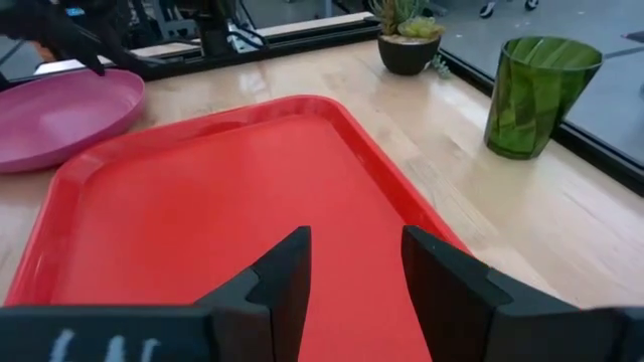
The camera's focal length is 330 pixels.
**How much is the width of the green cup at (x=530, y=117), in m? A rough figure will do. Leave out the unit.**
0.08

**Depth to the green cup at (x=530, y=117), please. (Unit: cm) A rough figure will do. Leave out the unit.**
34

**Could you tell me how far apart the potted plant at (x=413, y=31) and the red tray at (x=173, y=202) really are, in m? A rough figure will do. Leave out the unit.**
0.42

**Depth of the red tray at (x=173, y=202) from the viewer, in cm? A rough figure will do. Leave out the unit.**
35

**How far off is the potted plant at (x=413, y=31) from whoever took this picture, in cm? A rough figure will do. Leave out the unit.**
50

